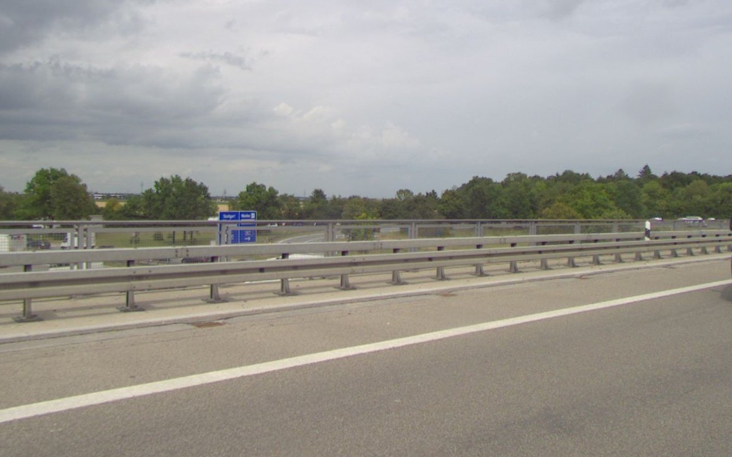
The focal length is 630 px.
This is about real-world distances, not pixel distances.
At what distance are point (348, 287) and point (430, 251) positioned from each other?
80.8 inches

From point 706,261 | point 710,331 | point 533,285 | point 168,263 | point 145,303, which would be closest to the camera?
point 710,331

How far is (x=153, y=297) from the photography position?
30.4ft

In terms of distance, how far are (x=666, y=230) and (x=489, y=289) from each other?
36.0 feet

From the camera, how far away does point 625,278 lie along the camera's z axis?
14781 millimetres

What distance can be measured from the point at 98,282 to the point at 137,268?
1.76 feet

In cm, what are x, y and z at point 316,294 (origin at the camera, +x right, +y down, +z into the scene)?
(-83, 104, 1044)

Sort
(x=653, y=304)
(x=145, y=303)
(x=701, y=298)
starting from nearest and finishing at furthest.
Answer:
(x=145, y=303) → (x=653, y=304) → (x=701, y=298)

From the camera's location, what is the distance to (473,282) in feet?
41.9

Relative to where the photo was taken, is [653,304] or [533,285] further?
[533,285]

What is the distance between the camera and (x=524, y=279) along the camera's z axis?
45.1 ft

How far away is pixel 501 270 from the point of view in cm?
1481

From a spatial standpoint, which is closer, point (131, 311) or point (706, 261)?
point (131, 311)

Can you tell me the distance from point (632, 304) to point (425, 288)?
3.41 m

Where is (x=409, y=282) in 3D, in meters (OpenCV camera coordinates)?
(0.81, 1.00, 12.16)

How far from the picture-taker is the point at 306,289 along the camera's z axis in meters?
10.9

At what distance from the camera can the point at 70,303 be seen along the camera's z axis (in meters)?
8.56

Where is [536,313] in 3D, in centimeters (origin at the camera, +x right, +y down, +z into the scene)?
(245, 119, 934)

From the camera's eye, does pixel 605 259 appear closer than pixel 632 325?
No

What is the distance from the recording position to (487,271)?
14.5 metres

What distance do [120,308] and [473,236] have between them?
925 centimetres

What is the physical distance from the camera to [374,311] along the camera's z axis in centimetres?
932

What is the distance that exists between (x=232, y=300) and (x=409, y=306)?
8.95ft
